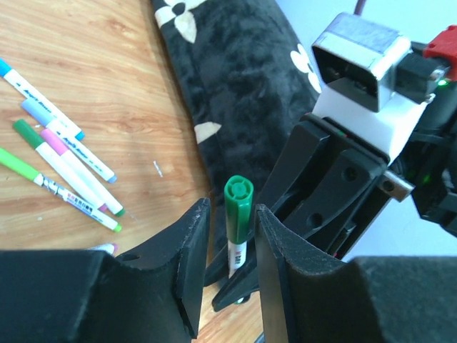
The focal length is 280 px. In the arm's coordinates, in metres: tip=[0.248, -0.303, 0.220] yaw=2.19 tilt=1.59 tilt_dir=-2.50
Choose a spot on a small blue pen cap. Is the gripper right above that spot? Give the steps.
Small blue pen cap: at (31, 105)
Going straight down, the gripper lands at: (57, 289)
Error right in the image ≈ -0.104 m
Error up in the image ≈ 0.156 m
Image right, in the arm's axes = (cos(yaw), sin(yaw)) = (cos(2.19), sin(2.19)) = (-0.580, 0.814)
Image up, in the arm's axes = (-sin(yaw), cos(yaw)) = (-0.814, -0.580)
Move = error right × image right + error up × image up = -0.104 × (-0.580, 0.814) + 0.156 × (-0.814, -0.580) = (-0.067, -0.175) m
Goal = tip + move = (0.248, -0.303) + (-0.067, -0.175) = (0.181, -0.478) m
Length of the move = √((-0.067)² + (-0.175)²) = 0.187 m
Lined up (within 0.02 m)? 0.187 ≥ 0.02, so no
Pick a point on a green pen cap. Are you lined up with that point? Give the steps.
Green pen cap: at (8, 160)
Going straight down, the gripper lands at: (57, 289)
Error right in the image ≈ -0.090 m
Error up in the image ≈ 0.087 m
Image right, in the arm's axes = (cos(yaw), sin(yaw)) = (cos(2.19), sin(2.19)) = (-0.580, 0.814)
Image up, in the arm's axes = (-sin(yaw), cos(yaw)) = (-0.814, -0.580)
Move = error right × image right + error up × image up = -0.090 × (-0.580, 0.814) + 0.087 × (-0.814, -0.580) = (-0.019, -0.124) m
Goal = tip + move = (0.248, -0.303) + (-0.019, -0.124) = (0.229, -0.427) m
Length of the move = √((-0.019)² + (-0.124)²) = 0.125 m
Lined up (within 0.02 m)? 0.125 ≥ 0.02, so no
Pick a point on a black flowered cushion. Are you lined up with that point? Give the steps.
Black flowered cushion: at (248, 81)
Going straight down, the gripper lands at: (57, 289)
Error right in the image ≈ 0.097 m
Error up in the image ≈ 0.322 m
Image right, in the arm's axes = (cos(yaw), sin(yaw)) = (cos(2.19), sin(2.19)) = (-0.580, 0.814)
Image up, in the arm's axes = (-sin(yaw), cos(yaw)) = (-0.814, -0.580)
Move = error right × image right + error up × image up = 0.097 × (-0.580, 0.814) + 0.322 × (-0.814, -0.580) = (-0.318, -0.108) m
Goal = tip + move = (0.248, -0.303) + (-0.318, -0.108) = (-0.070, -0.411) m
Length of the move = √((-0.318)² + (-0.108)²) = 0.336 m
Lined up (within 0.02 m)? 0.336 ≥ 0.02, so no
